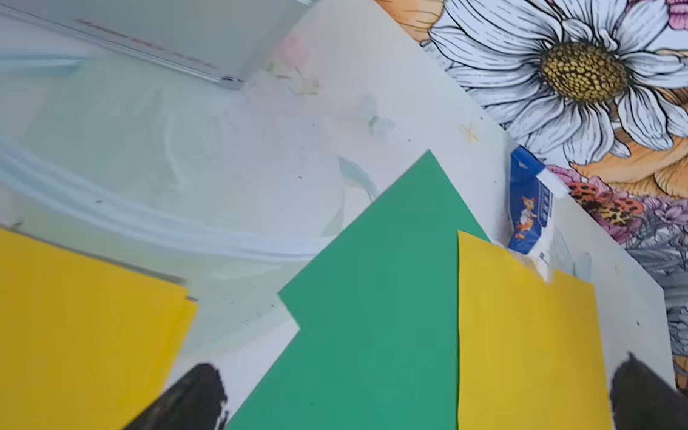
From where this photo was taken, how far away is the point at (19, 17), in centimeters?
Around 24.6cm.
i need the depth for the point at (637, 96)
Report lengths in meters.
Around 0.406m.
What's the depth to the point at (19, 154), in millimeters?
Around 241mm.
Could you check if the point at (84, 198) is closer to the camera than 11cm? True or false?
False.
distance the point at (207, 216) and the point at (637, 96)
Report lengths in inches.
Around 17.9in.
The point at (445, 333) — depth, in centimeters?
Around 37.7cm.
